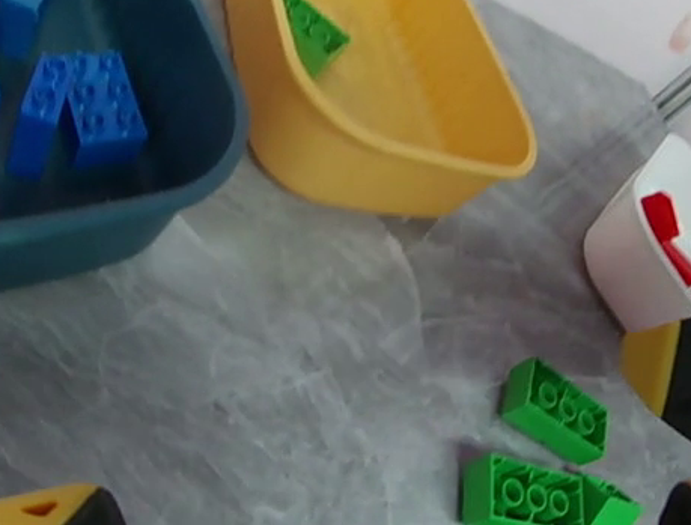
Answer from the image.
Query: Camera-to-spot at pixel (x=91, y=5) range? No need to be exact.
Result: ~29 cm
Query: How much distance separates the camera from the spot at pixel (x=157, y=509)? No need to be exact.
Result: ~20 cm
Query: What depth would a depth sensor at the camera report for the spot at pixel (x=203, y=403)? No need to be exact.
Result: ~23 cm
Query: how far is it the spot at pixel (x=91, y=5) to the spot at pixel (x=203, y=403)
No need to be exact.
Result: ~21 cm
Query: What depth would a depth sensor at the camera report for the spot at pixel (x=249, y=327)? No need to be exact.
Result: ~26 cm
